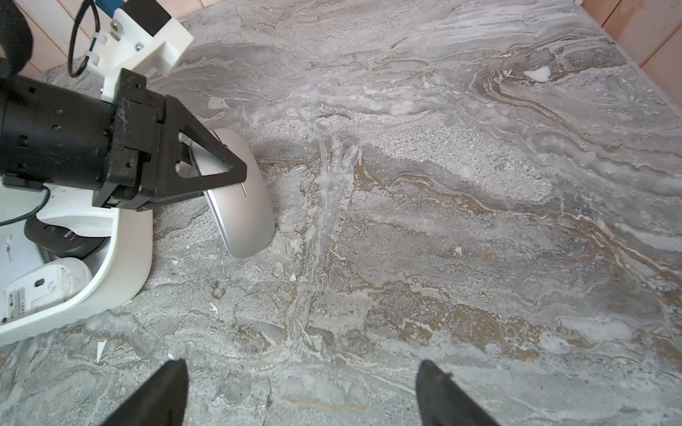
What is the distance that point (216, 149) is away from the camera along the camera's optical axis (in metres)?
0.218

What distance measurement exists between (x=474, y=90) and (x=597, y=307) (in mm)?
207

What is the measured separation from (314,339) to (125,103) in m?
0.213

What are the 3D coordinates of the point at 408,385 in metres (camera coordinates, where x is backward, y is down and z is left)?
(-0.223, 0.121, -0.048)

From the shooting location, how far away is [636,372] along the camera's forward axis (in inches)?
8.57

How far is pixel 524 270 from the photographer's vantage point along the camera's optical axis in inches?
9.76

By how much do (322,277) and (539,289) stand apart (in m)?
0.170

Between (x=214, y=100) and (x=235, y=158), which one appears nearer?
(x=235, y=158)

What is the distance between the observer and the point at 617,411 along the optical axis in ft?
0.689

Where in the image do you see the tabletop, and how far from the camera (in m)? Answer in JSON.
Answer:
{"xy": [460, 173], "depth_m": 0.286}

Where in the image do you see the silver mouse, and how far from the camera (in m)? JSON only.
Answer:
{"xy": [241, 215], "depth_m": 0.242}

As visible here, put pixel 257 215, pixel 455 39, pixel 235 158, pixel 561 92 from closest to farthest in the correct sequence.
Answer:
pixel 235 158 < pixel 257 215 < pixel 561 92 < pixel 455 39

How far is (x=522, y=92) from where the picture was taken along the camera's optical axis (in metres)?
0.312

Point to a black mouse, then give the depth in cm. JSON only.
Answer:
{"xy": [65, 237], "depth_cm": 27.5}

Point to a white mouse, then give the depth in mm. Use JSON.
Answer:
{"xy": [43, 288], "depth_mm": 245}

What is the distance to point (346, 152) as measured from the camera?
0.309m

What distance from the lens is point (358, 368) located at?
23.0cm

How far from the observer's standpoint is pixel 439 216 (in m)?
0.272

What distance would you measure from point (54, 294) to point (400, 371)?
32.9cm

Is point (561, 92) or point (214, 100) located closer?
point (561, 92)

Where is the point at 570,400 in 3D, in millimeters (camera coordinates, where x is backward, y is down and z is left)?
(-214, 117, -150)

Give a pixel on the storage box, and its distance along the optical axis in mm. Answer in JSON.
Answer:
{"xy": [43, 322], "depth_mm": 228}
